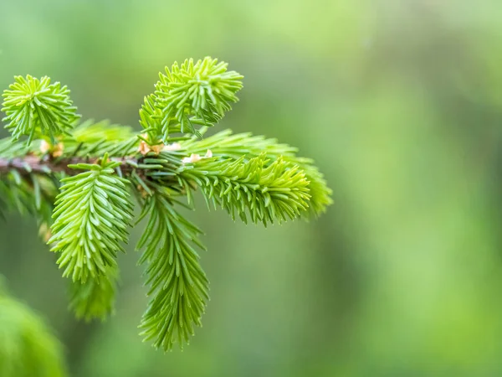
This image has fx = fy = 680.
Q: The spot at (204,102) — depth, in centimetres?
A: 20.0 cm
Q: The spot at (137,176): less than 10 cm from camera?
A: no
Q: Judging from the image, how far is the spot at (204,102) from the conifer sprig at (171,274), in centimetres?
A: 5.7 cm
